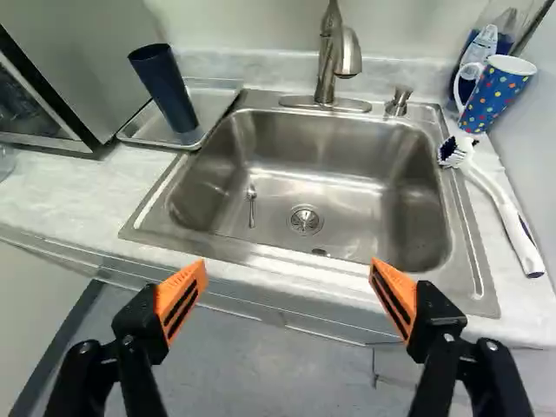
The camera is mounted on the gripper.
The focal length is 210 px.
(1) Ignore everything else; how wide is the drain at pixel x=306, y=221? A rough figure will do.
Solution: 10 centimetres
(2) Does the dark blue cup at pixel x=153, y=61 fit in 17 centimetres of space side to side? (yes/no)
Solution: yes
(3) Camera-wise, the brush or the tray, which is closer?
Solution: the brush
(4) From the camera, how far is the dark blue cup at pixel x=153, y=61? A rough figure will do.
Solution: 40 centimetres
